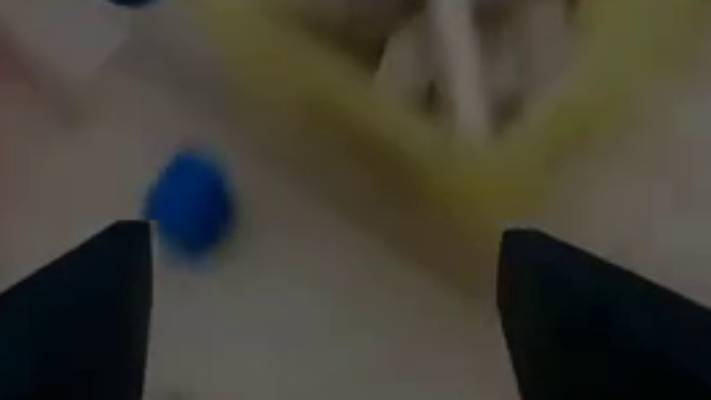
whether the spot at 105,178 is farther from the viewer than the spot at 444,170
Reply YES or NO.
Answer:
YES
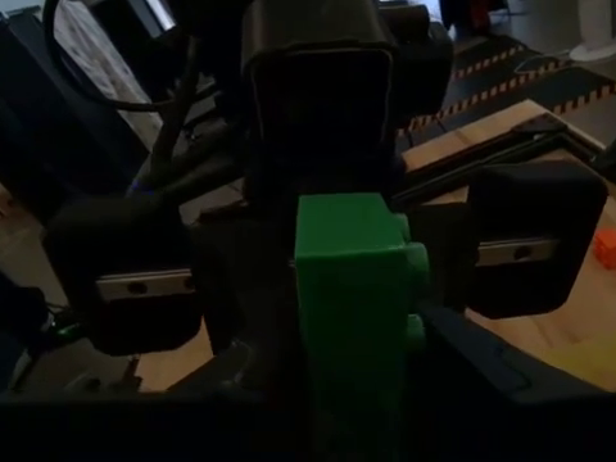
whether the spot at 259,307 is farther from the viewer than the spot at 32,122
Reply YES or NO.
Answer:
NO
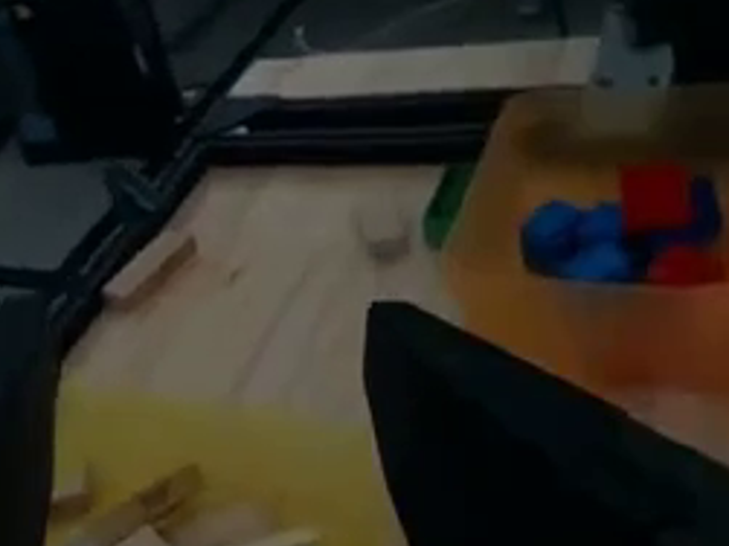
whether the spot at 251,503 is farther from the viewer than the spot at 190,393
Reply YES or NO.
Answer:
NO
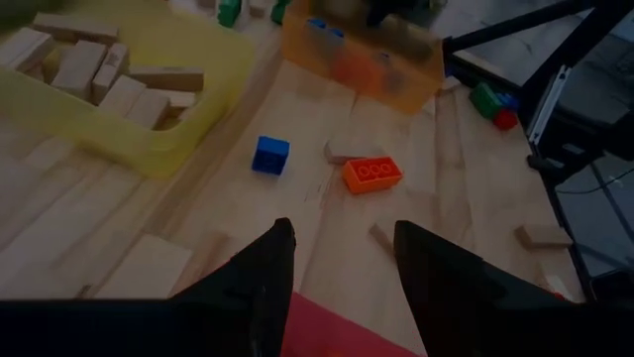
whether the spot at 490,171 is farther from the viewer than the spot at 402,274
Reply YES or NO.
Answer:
YES
